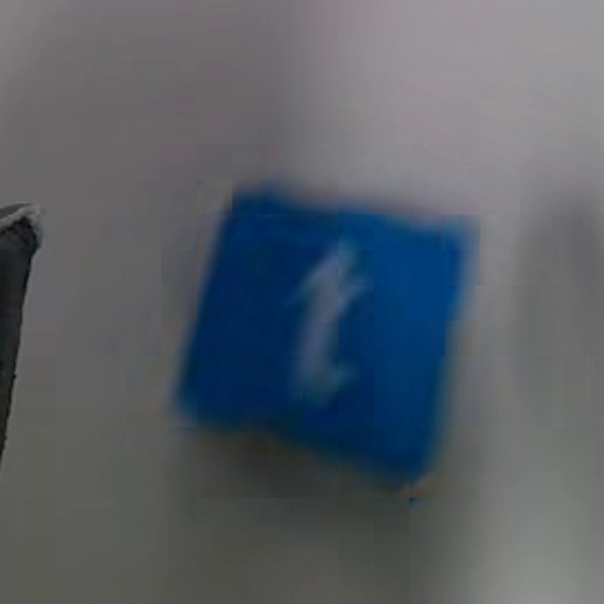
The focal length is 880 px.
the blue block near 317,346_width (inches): 1.2
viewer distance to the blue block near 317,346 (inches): 4.2
